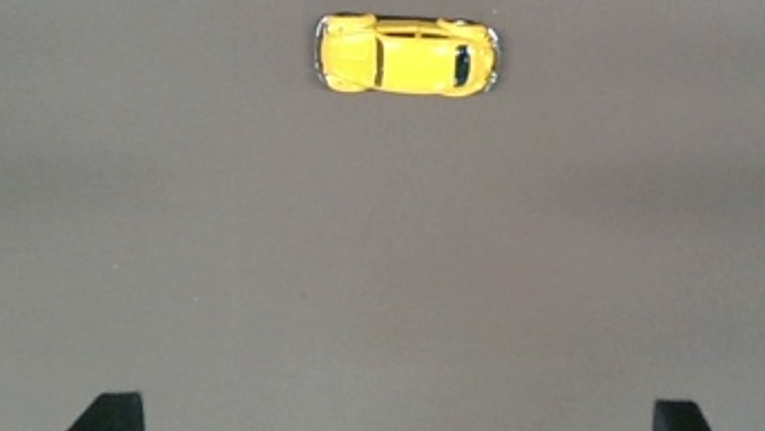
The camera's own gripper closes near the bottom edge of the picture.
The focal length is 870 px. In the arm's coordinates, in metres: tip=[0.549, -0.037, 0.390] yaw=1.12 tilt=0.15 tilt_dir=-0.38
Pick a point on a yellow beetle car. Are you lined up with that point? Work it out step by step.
Yellow beetle car: at (429, 56)
Where the gripper would land: (431, 44)
Offset right in the image ≈ -0.002 m
Offset up in the image ≈ -0.008 m
Image right, in the arm's axes = (cos(yaw), sin(yaw)) = (cos(1.12), sin(1.12)) = (0.436, 0.900)
Image up, in the arm's axes = (-sin(yaw), cos(yaw)) = (-0.900, 0.436)
Move = offset right · image right + offset up · image up = -0.002 · (0.436, 0.900) + (-0.008) · (-0.900, 0.436) = (0.006, -0.005) m
New position = tip + move = (0.549, -0.037) + (0.006, -0.005) = (0.555, -0.042) m
Distance to move = √(0.006² + (-0.005)²) = 0.008 m
Lined up (within 0.02 m)? 0.008 < 0.02, so yes
